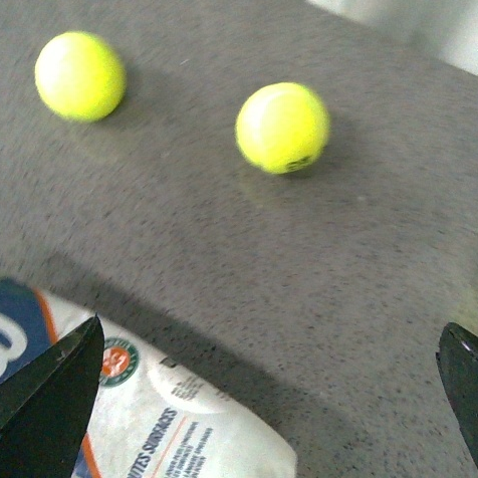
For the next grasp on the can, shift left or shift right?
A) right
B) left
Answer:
B)
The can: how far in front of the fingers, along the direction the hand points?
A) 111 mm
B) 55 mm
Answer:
B)
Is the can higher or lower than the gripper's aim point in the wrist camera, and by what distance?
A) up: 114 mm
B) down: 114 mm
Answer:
B)
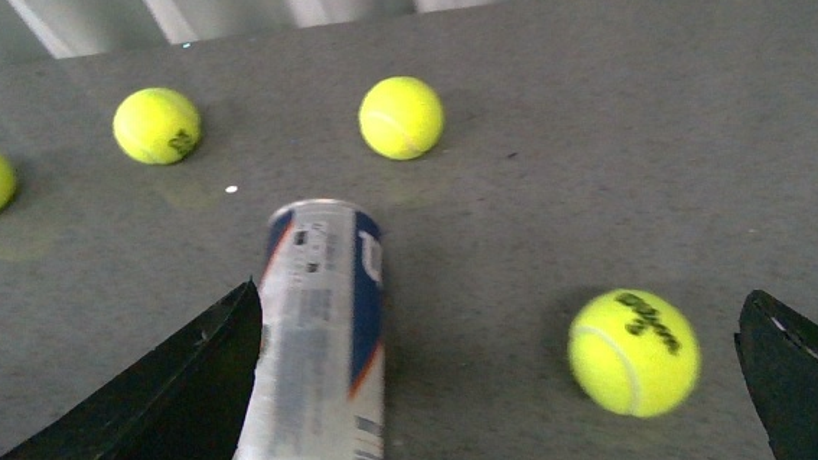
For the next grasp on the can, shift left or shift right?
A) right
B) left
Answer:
B)
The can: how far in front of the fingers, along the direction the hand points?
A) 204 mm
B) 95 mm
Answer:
B)
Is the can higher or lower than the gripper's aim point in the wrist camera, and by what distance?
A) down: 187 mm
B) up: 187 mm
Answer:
A)
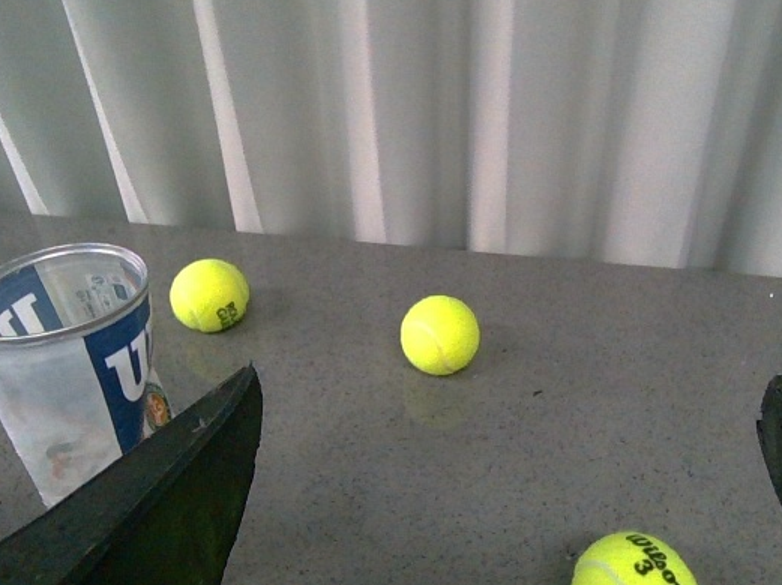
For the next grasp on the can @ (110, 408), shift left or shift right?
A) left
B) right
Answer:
A)
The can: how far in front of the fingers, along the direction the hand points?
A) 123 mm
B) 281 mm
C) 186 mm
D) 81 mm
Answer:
A)
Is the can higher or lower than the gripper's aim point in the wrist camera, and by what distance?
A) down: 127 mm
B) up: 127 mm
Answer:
A)
